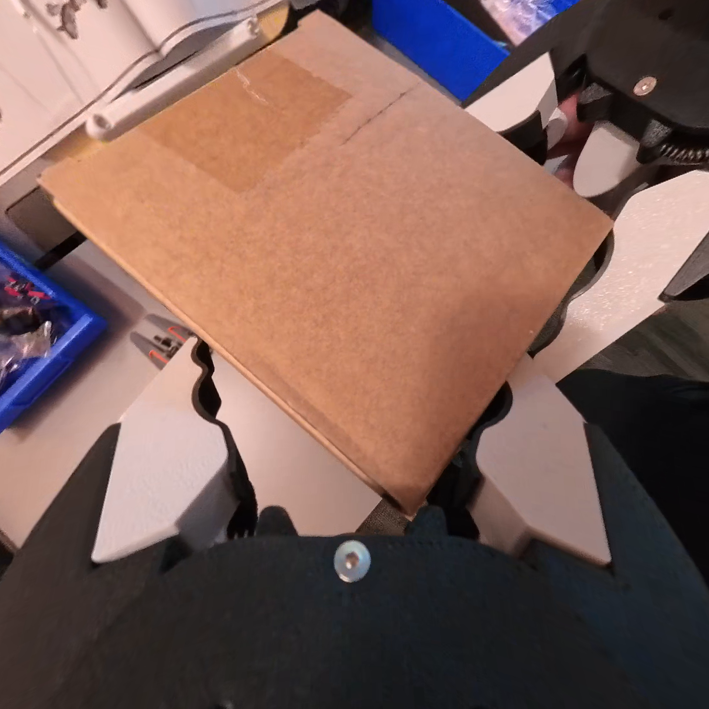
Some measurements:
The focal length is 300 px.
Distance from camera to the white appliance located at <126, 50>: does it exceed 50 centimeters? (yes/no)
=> no
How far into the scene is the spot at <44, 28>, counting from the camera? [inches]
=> Close to 10.0 inches.
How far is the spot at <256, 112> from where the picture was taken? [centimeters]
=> 10.2 centimeters or so.
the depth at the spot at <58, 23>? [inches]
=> 10.0 inches, roughly.
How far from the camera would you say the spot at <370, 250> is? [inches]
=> The camera is 3.6 inches from the spot at <370, 250>.
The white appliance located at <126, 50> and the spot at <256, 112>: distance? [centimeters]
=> Approximately 31.6 centimeters.
